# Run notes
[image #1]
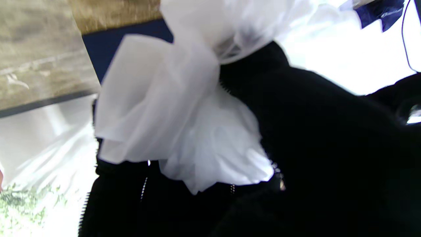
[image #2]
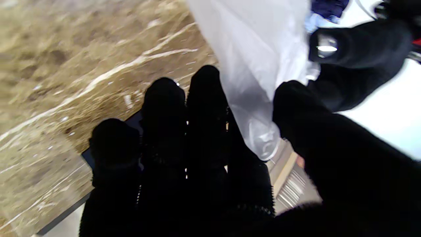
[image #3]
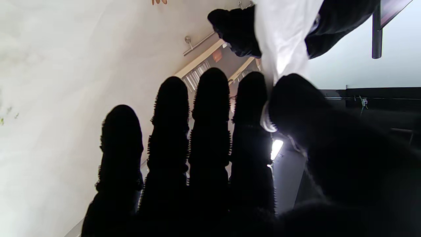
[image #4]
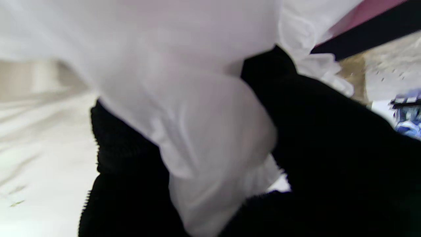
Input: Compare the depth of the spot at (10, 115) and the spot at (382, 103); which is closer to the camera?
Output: spot at (10, 115)
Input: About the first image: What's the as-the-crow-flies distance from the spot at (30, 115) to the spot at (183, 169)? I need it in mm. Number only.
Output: 517
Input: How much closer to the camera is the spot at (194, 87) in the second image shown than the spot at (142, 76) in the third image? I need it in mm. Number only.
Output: 575
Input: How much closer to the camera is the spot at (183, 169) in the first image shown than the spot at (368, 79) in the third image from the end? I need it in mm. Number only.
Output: 59
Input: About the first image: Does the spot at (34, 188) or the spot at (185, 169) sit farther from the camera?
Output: spot at (34, 188)
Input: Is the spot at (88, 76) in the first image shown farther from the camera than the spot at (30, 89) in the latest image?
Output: yes
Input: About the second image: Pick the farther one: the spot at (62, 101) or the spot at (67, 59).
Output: spot at (62, 101)
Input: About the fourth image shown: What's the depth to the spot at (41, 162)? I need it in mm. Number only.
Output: 284
